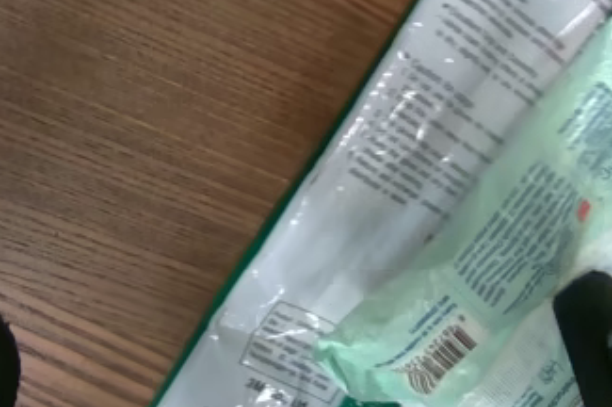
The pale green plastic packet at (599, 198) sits 9.7 centimetres from the gripper's fingertips.
